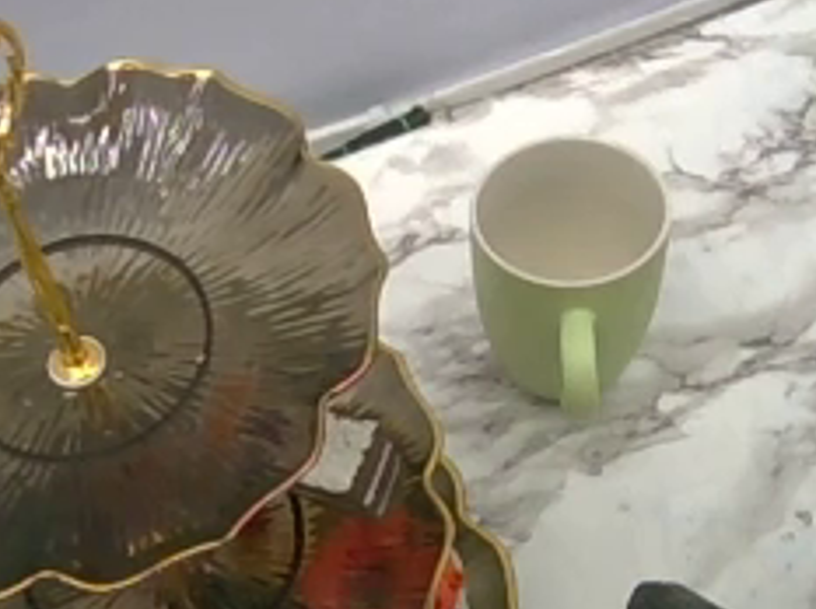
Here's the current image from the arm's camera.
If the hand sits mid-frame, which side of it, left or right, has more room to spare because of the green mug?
left
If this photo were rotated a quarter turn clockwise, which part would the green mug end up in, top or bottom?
bottom
